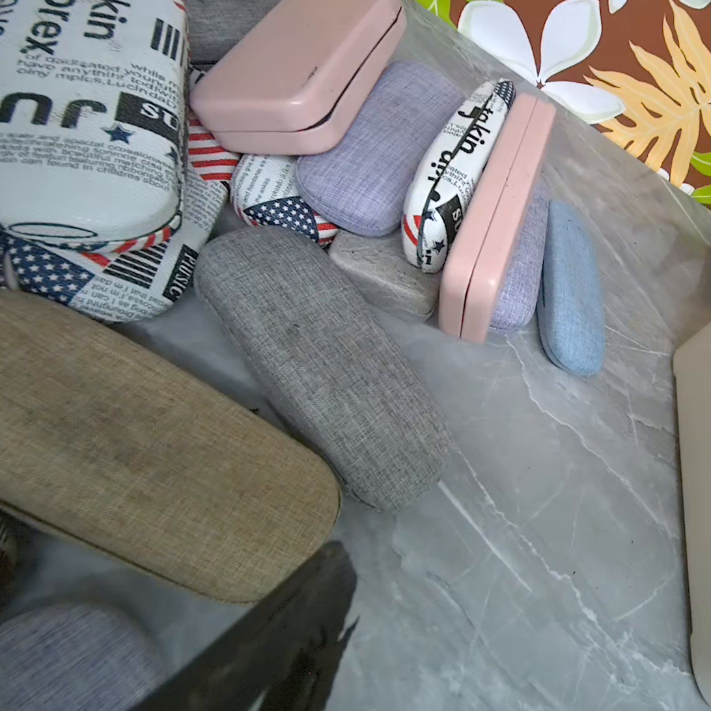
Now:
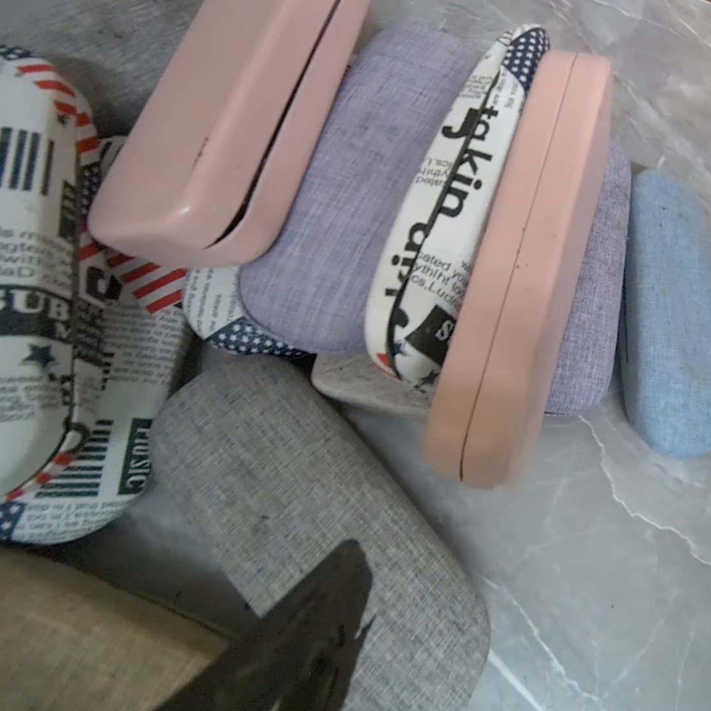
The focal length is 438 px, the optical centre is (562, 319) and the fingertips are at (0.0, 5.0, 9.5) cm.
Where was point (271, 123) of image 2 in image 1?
[347, 78]
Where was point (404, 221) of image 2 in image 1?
[436, 147]
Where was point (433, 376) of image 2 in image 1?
[444, 243]
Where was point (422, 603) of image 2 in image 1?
[411, 404]
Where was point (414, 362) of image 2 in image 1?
[436, 227]
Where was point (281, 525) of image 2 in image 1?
[309, 333]
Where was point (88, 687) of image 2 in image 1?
[151, 403]
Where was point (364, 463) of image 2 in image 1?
[370, 310]
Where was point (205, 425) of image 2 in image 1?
[252, 256]
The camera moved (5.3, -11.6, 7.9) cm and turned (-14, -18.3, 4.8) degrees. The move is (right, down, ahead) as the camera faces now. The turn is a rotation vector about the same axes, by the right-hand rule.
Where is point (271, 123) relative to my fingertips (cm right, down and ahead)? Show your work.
Same point in image 1: (347, 78)
Lens distortion: small
Without the rotation = (347, 78) rotated by (14, 18.3, -4.8) degrees = (456, -31)
Parallax in x = 456 - 271 = 185 px
Pixels from centre = 456 - 562 = -106 px
Depth = (focal length * move right - pixels from centre * move ahead) / parallax = (438 * 5.3 - (-106) * 7.9) / 185 = (2321.4 - (-837.4)) / 185 = 3158.8 / 185 = 17.1 cm
Right of the camera: about -11.3 cm
Down from the camera: about -7.2 cm
From the fingertips = (right, down, depth) - fingertips = (-11.3, -7.2, 17.1) - (0.0, 5.0, 9.5) = (-11.3, -12.2, 7.6) cm
Between the fingers? no
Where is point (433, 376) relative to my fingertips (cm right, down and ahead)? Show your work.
Same point in image 1: (444, 243)
Lens distortion: small
Without the rotation = (444, 243) rotated by (14, 18.3, -4.8) degrees = (573, 135)
Parallax in y = 135 - 376 = -241 px
Pixels from centre = 135 - 319 = -184 px
Depth = (focal length * move down - pixels from centre * move ahead) / parallax = (438 * (-11.6) - (-184) * 7.9) / (-241) = (-5080.8 - (-1453.6)) / (-241) = -3627.2 / (-241) = 15.1 cm
Right of the camera: about -4.4 cm
Down from the camera: about 1.8 cm
From the fingertips = (right, down, depth) - fingertips = (-4.4, 1.8, 15.1) - (0.0, 5.0, 9.5) = (-4.4, -3.2, 5.6) cm
Between the fingers? no
